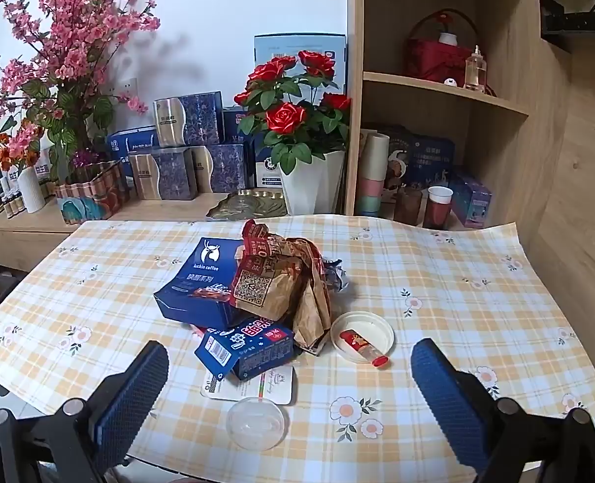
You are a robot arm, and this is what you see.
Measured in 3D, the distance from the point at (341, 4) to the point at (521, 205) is 0.783 metres.
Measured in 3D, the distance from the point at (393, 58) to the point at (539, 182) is 0.546 metres.
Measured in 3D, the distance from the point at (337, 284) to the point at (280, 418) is 0.217 metres.
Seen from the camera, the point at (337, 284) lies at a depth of 0.454 metres.
